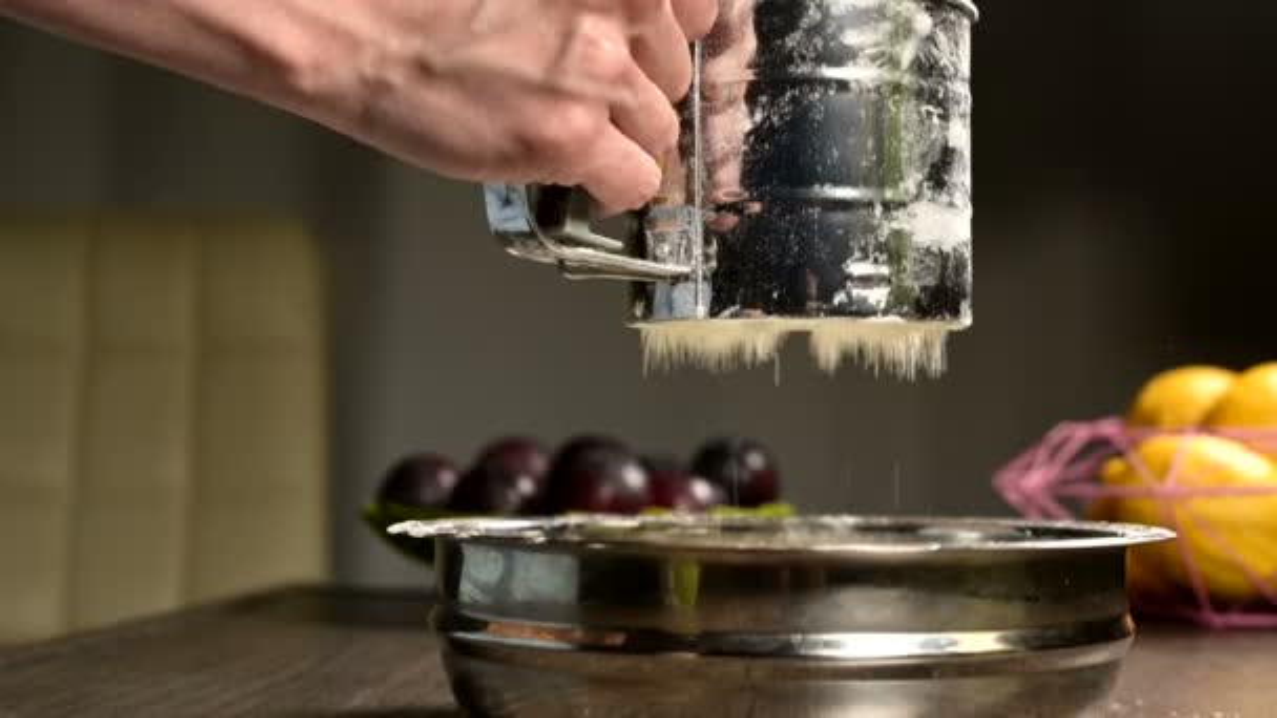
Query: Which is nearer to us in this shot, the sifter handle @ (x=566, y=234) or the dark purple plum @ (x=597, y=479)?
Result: sifter handle
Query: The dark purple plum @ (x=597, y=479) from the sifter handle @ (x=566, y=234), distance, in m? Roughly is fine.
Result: 0.4
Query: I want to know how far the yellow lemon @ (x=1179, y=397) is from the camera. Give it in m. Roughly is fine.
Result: 1.3
